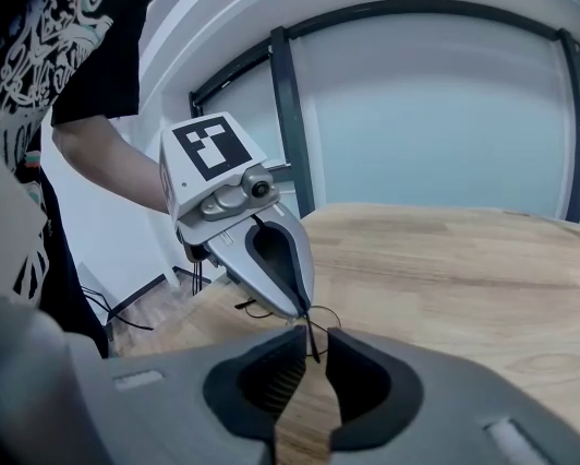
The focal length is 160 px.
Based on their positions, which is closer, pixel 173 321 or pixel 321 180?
pixel 173 321

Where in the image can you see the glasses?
(309, 337)

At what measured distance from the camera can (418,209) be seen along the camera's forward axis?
0.414 m

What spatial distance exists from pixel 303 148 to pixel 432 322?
1006mm

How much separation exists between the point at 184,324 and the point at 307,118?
43.31 inches

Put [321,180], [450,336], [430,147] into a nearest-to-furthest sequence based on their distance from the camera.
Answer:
1. [450,336]
2. [430,147]
3. [321,180]

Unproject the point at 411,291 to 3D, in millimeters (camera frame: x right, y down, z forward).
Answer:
(138, 67, 150)

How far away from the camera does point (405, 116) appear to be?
625mm

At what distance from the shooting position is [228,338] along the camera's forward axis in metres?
0.148

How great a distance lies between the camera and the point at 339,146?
2.856 ft

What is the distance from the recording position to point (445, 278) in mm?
148

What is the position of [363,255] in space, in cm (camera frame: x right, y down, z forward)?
(11.7, 3.7, 24.2)

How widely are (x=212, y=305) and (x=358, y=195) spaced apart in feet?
3.067

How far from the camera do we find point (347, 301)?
16.5cm

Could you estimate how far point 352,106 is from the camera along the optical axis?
0.743 m

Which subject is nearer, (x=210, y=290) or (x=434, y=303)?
(x=434, y=303)

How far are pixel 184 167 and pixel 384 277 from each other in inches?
9.36

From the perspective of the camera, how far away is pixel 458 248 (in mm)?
193
